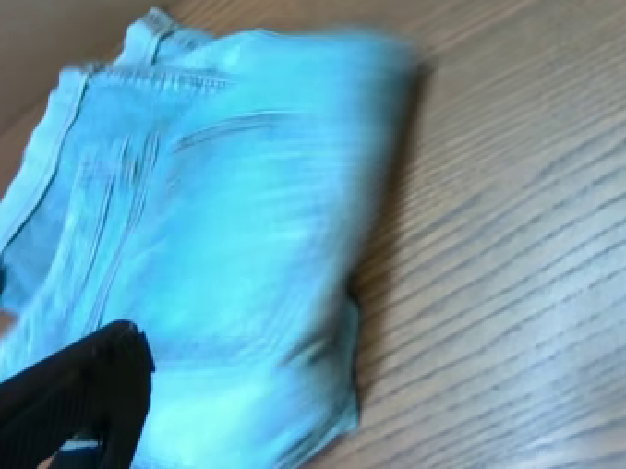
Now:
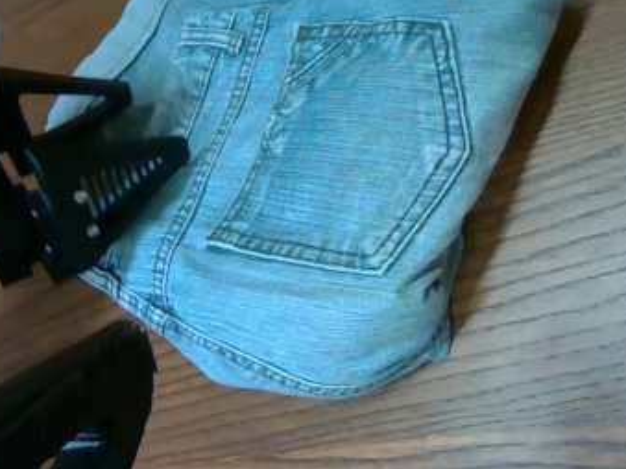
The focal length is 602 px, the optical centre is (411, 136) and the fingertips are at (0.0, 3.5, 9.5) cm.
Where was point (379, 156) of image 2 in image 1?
[251, 245]
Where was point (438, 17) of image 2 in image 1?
[292, 109]
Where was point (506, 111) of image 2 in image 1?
[364, 184]
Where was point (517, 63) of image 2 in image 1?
[365, 140]
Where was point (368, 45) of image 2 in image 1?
[234, 144]
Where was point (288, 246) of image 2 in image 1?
[178, 348]
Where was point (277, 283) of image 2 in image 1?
[180, 386]
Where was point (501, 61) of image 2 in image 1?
[350, 141]
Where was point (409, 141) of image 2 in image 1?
[276, 226]
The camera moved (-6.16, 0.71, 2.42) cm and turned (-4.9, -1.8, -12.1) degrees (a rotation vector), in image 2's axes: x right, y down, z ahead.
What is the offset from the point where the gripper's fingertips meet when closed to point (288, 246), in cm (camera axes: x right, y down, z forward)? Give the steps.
Same point in image 1: (178, 348)
Lens distortion: small
Without the rotation = (178, 348) rotated by (4.9, 1.8, 12.1) degrees = (172, 241)
Parallax in x = 172 − 288 = -116 px
Pixels from centre = 172 − 411 = -239 px
Depth = (focal length × move right − pixels from centre × move ahead) / parallax = (602 × (-6.16) − (-239) × 2.42) / (-116) = (-3708.32 − (-578.38)) / (-116) = -3129.94 / (-116) = 27.0 cm
Right of the camera = (x − centre x) × depth / focal length = (288 − 411) × 27.0 / 602 = -5.5 cm
Down from the camera = (y − centre y) × depth / focal length = (246 − 136) × 27.0 / 602 = 4.9 cm
Offset = (right, down, depth) − fingertips = (-5.5, 4.9, 27.0) − (0.0, 3.5, 9.5) = (-5.5, 1.4, 17.5) cm
Between the fingers? no
